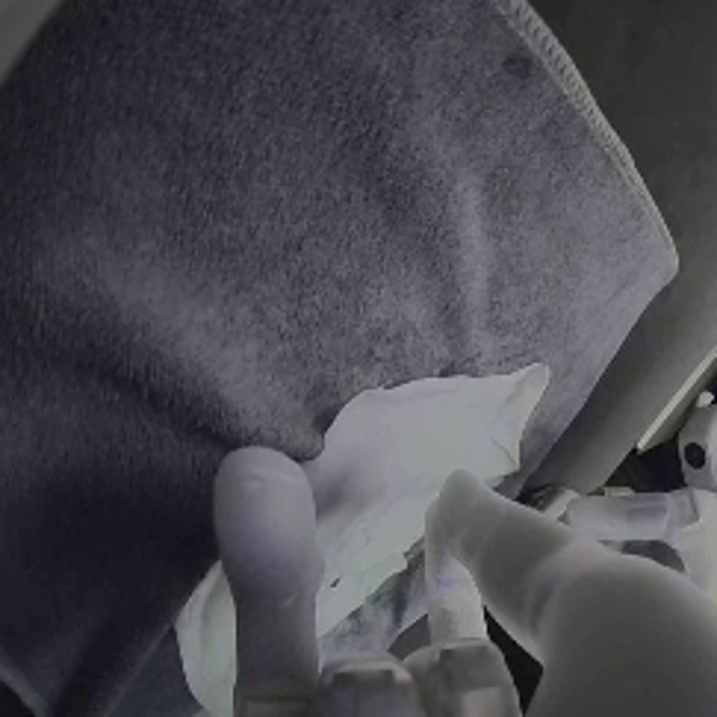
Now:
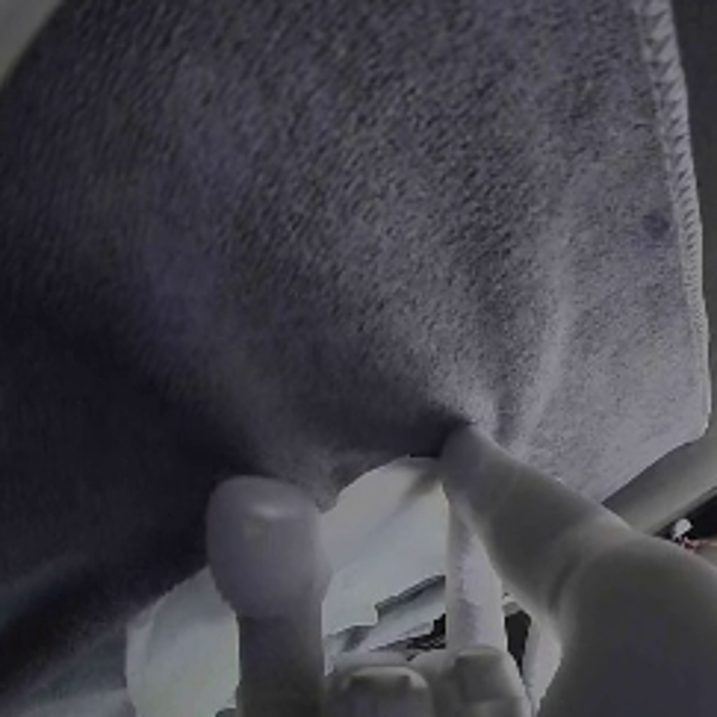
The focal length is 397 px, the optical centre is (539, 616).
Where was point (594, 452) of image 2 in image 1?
[567, 323]
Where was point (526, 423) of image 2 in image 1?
[475, 306]
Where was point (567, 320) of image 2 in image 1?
[474, 189]
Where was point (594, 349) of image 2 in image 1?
[515, 209]
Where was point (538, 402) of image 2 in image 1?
[482, 282]
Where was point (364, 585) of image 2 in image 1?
[383, 535]
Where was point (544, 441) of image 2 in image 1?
[506, 325]
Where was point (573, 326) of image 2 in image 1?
[483, 193]
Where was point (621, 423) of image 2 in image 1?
[581, 282]
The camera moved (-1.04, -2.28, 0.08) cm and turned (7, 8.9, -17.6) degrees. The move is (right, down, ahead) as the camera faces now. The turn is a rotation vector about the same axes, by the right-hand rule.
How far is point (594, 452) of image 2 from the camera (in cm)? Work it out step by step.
Same point in image 1: (567, 323)
Lens distortion: too large to triangulate
Depth ≈ 18.5 cm
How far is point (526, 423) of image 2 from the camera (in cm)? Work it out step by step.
Same point in image 1: (475, 306)
Lens distortion: too large to triangulate
Depth ≈ 12.4 cm
